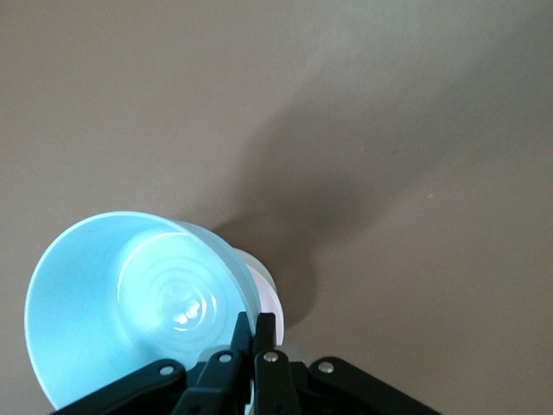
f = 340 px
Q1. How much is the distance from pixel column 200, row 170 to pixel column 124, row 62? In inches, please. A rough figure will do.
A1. 4 inches.

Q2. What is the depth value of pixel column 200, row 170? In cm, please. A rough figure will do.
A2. 29 centimetres.

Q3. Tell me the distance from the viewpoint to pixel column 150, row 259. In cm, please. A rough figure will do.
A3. 19 centimetres.

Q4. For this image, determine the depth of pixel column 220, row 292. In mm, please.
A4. 187 millimetres.

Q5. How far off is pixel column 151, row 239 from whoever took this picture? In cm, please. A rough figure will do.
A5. 19 centimetres.

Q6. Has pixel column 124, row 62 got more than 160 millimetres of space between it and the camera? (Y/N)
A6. Y.

